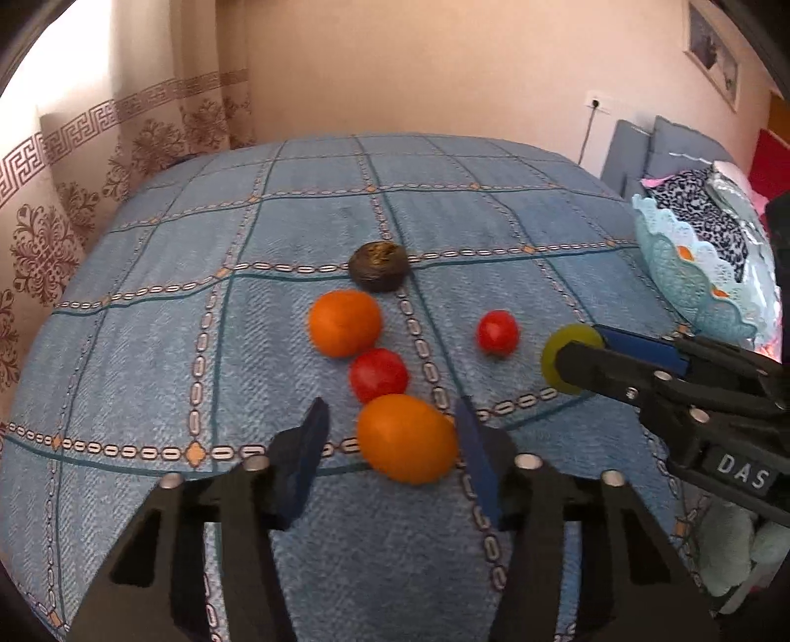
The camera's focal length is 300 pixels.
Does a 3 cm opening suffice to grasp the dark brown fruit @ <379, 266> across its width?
No
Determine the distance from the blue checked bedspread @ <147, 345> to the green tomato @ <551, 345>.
Roughly 23.5 cm
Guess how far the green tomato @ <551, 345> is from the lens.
Roughly 12.8 cm
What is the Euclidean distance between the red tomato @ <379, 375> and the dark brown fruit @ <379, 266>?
Roughly 8.0 cm
